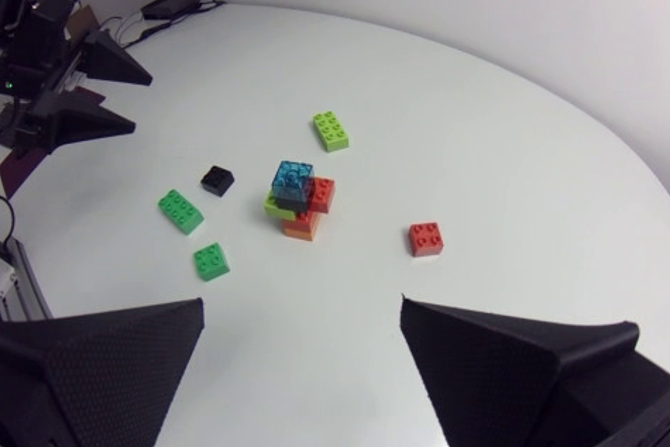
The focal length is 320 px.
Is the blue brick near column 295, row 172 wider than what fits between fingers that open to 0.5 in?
yes

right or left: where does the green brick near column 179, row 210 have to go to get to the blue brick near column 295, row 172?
right

